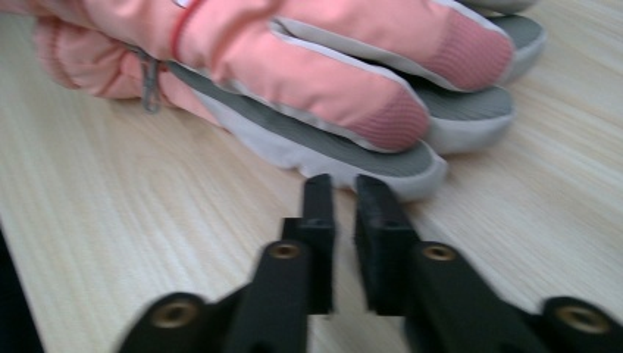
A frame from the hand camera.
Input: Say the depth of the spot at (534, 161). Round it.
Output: 13cm
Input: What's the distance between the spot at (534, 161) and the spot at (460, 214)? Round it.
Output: 4cm
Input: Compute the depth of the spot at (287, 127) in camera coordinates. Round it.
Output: 13cm
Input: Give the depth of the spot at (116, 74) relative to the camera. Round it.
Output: 16cm
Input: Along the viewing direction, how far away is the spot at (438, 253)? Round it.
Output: 7cm
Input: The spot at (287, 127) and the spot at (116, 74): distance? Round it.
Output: 10cm
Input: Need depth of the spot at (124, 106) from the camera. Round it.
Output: 18cm
